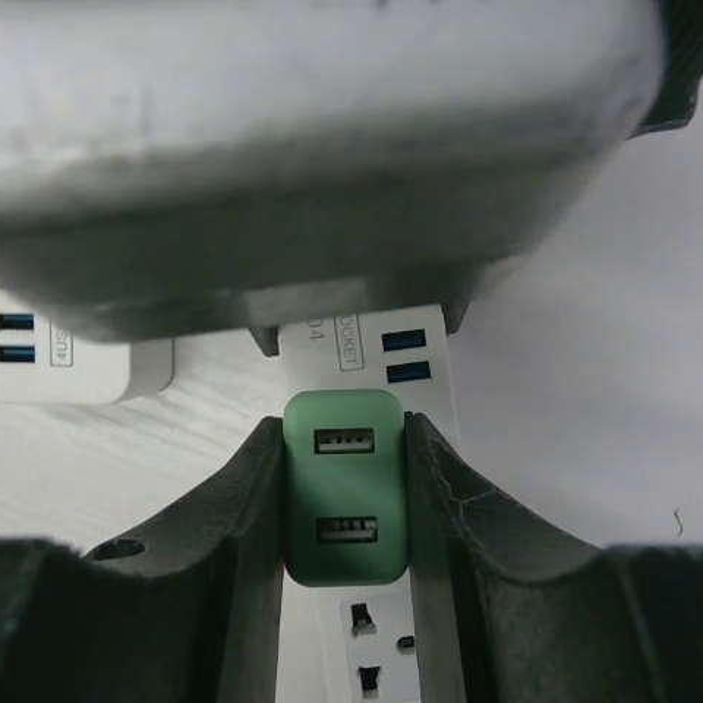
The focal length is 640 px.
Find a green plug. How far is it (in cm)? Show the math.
Pixel: (340, 423)
Edges: (345, 390), (347, 585)
Span in the image = √((347 - 345)² + (585 - 390)²) = 195 px
Actual span ≈ 4.0 cm
Distance = focal length · actual span / span in the image = 640 · 4.0 / 195 = 13.1 cm
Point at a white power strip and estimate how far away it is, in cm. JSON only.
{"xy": [38, 366], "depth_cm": 18.6}
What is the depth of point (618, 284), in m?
0.212
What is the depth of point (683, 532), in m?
0.218
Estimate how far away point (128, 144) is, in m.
0.032
